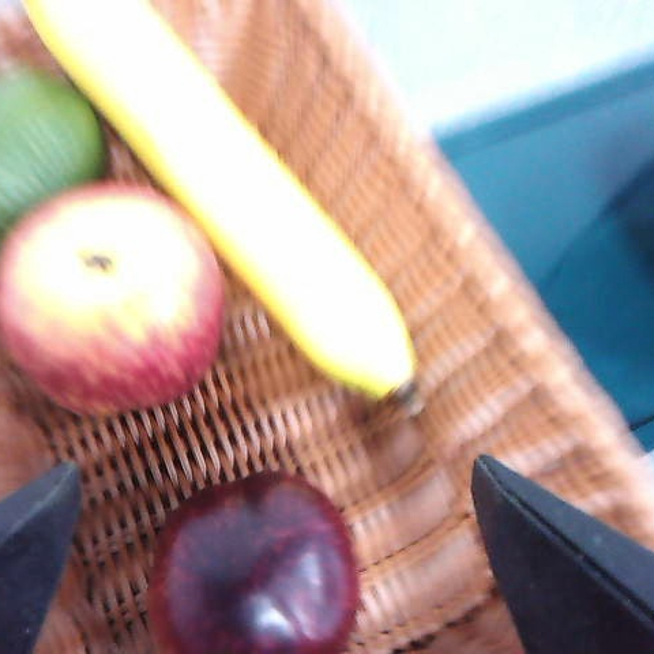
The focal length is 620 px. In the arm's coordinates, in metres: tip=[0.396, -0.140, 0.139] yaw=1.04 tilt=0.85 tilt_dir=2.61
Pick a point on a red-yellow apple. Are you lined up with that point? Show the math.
Red-yellow apple: pixel (108, 294)
Spot straight below the gripper: (283, 521)
Offset right in the picture ≈ -0.049 m
Offset up in the picture ≈ 0.059 m
Picture right, in the arm's axes = (cos(yaw), sin(yaw)) = (cos(1.04), sin(1.04)) = (0.506, 0.862)
Picture up, in the arm's axes = (-sin(yaw), cos(yaw)) = (-0.862, 0.506)
Move = offset right × picture right + offset up × picture up = -0.049 × (0.506, 0.862) + 0.059 × (-0.862, 0.506) = (-0.076, -0.012) m
Target = tip + move = (0.396, -0.140) + (-0.076, -0.012) = (0.320, -0.152) m
Length of the move = √((-0.076)² + (-0.012)²) = 0.077 m
Lined up (within 0.02 m)? 0.077 ≥ 0.02, so no
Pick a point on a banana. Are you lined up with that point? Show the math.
Banana: pixel (229, 205)
Spot straight below the gripper: (283, 521)
Offset right in the picture ≈ -0.017 m
Offset up in the picture ≈ 0.107 m
Picture right, in the arm's axes = (cos(yaw), sin(yaw)) = (cos(1.04), sin(1.04)) = (0.506, 0.862)
Picture up, in the arm's axes = (-sin(yaw), cos(yaw)) = (-0.862, 0.506)
Move = offset right × picture right + offset up × picture up = -0.017 × (0.506, 0.862) + 0.107 × (-0.862, 0.506) = (-0.101, 0.039) m
Target = tip + move = (0.396, -0.140) + (-0.101, 0.039) = (0.295, -0.101) m
Length of the move = √((-0.101)² + 0.039²) = 0.108 m
Lined up (within 0.02 m)? 0.108 ≥ 0.02, so no
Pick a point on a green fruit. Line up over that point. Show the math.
Green fruit: pixel (7, 169)
Spot straight below the gripper: (283, 521)
Offset right in the picture ≈ -0.091 m
Offset up in the picture ≈ 0.114 m
Picture right, in the arm's axes = (cos(yaw), sin(yaw)) = (cos(1.04), sin(1.04)) = (0.506, 0.862)
Picture up, in the arm's axes = (-sin(yaw), cos(yaw)) = (-0.862, 0.506)
Move = offset right × picture right + offset up × picture up = -0.091 × (0.506, 0.862) + 0.114 × (-0.862, 0.506) = (-0.144, -0.021) m
Target = tip + move = (0.396, -0.140) + (-0.144, -0.021) = (0.252, -0.161) m
Length of the move = √((-0.144)² + (-0.021)²) = 0.146 m
Lined up already (within 0.02 m)? 0.146 ≥ 0.02, so no
